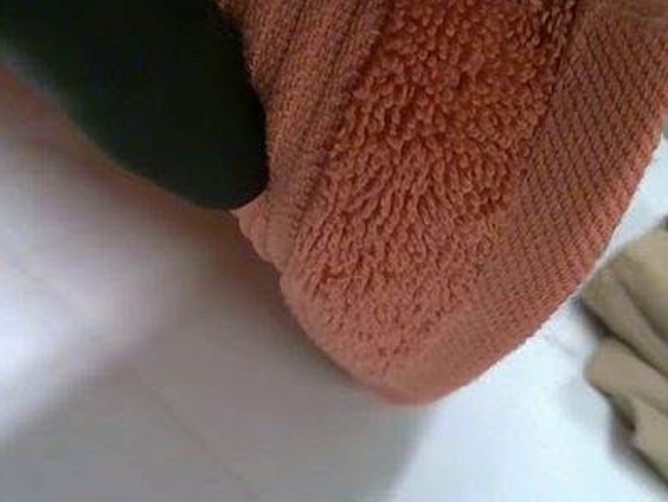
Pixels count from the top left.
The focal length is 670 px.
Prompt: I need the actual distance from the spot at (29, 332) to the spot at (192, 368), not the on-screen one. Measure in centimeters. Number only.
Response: 4.3

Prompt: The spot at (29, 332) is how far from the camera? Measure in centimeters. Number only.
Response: 17.5

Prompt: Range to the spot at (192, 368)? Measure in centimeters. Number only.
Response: 19.0

